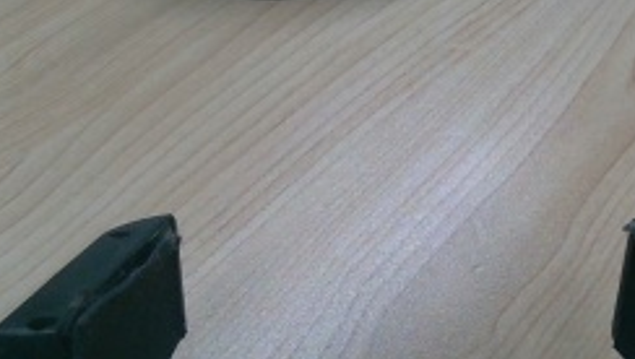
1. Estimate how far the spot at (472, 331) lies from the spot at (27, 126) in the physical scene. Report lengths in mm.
155 millimeters
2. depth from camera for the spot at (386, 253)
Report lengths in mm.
141 millimeters
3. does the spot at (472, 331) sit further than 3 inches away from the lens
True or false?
True
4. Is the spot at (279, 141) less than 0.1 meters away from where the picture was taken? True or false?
False
